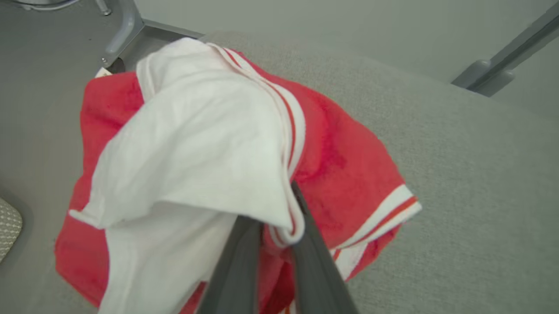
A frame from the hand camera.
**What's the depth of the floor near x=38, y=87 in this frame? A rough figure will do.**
The picture puts the floor near x=38, y=87 at a depth of 58 centimeters.

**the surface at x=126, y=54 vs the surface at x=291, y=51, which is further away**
Between the surface at x=126, y=54 and the surface at x=291, y=51, the greater distance from the camera belongs to the surface at x=126, y=54.

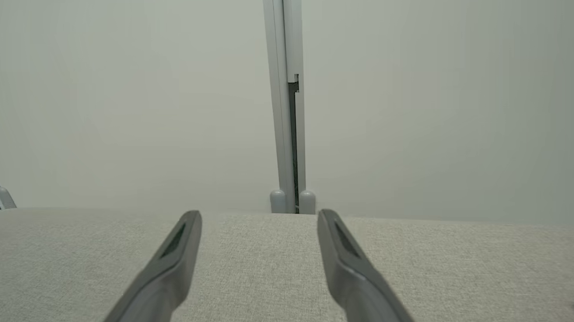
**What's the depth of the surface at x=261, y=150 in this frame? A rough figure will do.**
The picture puts the surface at x=261, y=150 at a depth of 67 centimeters.

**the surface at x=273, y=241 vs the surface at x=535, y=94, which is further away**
Between the surface at x=273, y=241 and the surface at x=535, y=94, the greater distance from the camera belongs to the surface at x=535, y=94.

